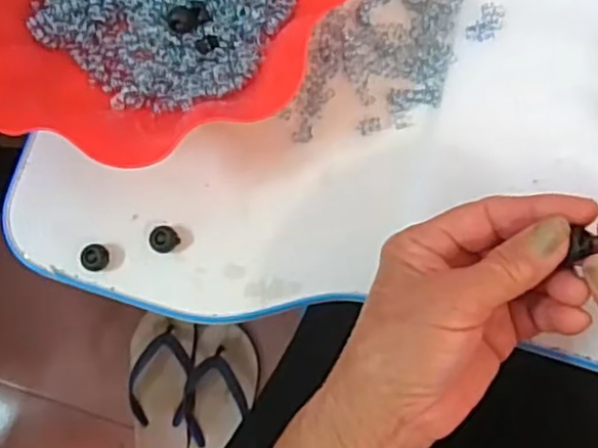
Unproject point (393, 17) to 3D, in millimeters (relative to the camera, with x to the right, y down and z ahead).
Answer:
(57, -125, 401)

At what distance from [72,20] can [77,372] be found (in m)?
0.75

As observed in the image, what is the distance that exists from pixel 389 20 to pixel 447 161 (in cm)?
9.4

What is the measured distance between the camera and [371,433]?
29.1cm

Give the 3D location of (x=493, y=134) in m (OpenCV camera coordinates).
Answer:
(0.110, -0.051, 0.378)

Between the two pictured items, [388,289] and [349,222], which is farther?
[349,222]

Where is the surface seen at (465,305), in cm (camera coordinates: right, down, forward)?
(7.0, 3.4, 28.1)

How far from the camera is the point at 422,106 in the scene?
38.8cm

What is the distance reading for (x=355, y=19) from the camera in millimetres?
401

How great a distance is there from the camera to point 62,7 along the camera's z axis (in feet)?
1.31

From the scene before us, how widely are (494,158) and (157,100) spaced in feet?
0.64

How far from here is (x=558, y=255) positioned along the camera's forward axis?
286 millimetres

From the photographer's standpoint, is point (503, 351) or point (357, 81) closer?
point (503, 351)

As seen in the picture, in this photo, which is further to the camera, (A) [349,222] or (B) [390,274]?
(A) [349,222]

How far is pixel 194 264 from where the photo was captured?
15.27 inches

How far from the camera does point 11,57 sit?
15.11 inches

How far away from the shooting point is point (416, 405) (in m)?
0.28

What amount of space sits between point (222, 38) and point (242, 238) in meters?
0.12

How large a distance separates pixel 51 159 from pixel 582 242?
0.30 meters

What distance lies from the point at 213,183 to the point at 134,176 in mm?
47

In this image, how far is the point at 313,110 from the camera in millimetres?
395
